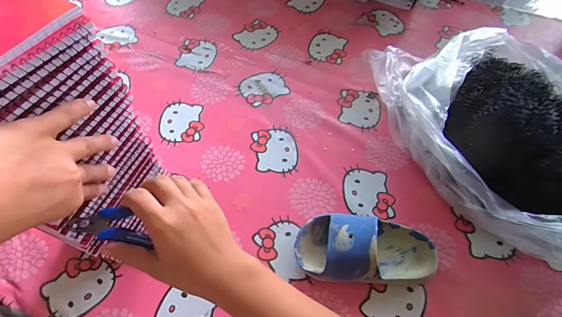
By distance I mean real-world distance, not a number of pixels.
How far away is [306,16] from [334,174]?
0.375 metres

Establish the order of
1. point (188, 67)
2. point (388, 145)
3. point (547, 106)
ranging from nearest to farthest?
point (547, 106) → point (388, 145) → point (188, 67)

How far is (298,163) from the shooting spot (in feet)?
1.656

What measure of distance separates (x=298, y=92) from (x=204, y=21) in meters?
0.267

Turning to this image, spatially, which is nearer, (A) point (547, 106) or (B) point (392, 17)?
(A) point (547, 106)

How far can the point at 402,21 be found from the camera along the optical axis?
0.687m

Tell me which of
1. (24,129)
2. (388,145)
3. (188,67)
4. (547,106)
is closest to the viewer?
(24,129)

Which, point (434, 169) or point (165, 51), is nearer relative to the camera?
point (434, 169)

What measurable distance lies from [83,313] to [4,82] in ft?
0.994

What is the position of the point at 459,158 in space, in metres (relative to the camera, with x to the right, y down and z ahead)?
(0.226, 0.000, 0.411)

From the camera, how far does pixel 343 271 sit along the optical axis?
0.386 meters

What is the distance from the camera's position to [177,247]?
0.909 feet

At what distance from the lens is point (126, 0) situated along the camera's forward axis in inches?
27.80

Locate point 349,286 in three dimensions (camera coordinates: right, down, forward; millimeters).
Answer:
(87, 162, 412)

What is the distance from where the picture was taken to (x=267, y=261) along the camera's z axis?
42.9cm

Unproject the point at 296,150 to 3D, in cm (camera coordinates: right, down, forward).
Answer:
(2.5, -1.3, 51.6)

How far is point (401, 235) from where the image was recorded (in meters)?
0.428

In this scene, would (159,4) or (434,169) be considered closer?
(434,169)

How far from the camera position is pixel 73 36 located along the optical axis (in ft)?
0.775

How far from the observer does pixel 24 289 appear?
406mm

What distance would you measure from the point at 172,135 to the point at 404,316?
0.422 metres

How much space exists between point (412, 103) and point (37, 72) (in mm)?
413

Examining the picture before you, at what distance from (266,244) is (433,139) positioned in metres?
0.262
